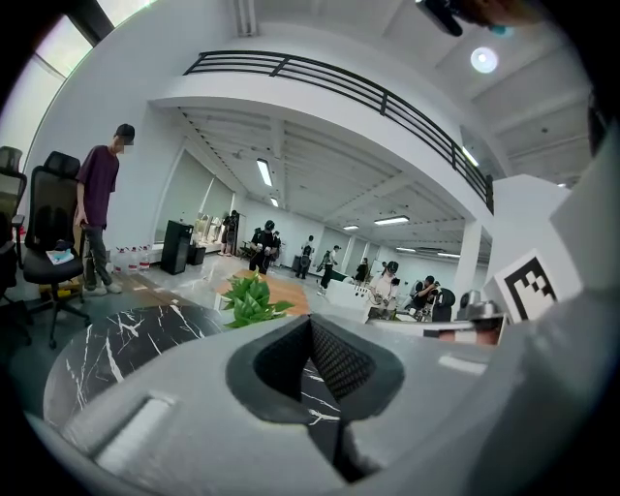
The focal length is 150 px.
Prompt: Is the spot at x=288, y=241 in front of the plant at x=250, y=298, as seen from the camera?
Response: Nope

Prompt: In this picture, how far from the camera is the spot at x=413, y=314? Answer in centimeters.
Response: Approximately 198.5 cm

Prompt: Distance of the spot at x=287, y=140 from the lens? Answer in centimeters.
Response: Approximately 203.5 cm

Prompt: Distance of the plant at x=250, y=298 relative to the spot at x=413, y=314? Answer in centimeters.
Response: Approximately 263.5 cm

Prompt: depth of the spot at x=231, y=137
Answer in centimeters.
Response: Approximately 221.0 cm

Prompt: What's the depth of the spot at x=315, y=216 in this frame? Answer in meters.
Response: Approximately 5.283 m

